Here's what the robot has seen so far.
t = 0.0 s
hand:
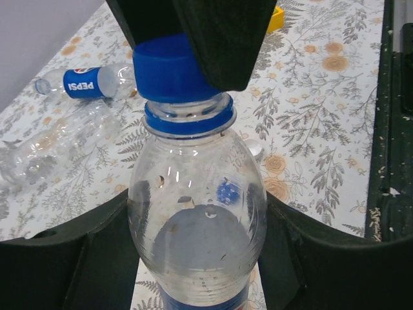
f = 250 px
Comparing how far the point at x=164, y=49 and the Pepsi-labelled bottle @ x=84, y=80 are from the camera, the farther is the Pepsi-labelled bottle @ x=84, y=80.
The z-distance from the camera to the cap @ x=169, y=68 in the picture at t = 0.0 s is 0.066 metres.
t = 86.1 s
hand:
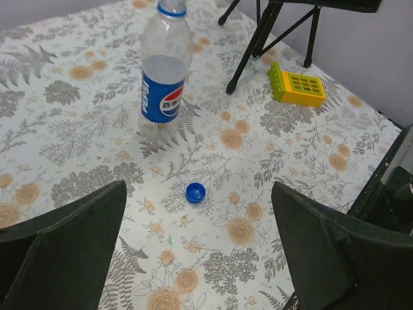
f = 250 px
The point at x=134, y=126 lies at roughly 0.442 metres from the camera.
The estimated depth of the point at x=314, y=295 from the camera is 0.093 metres.
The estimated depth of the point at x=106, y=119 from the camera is 0.438 metres.
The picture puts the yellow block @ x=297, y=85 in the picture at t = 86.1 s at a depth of 0.547 metres.
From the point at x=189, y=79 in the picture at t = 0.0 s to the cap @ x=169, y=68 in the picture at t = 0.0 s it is 0.006 metres.
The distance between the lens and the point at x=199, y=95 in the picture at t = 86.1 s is 0.514 metres.
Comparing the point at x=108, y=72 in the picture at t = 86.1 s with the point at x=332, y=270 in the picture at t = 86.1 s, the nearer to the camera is the point at x=332, y=270 in the picture at t = 86.1 s.
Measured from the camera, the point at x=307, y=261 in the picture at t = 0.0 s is 0.065 metres away.
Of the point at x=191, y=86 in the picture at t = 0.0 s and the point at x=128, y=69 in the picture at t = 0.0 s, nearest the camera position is the point at x=191, y=86 in the picture at t = 0.0 s.
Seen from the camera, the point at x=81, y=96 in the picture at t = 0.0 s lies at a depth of 0.477 metres.
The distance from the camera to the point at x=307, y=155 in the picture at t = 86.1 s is 0.490 metres.
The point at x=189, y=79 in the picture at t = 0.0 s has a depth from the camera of 0.067 metres.
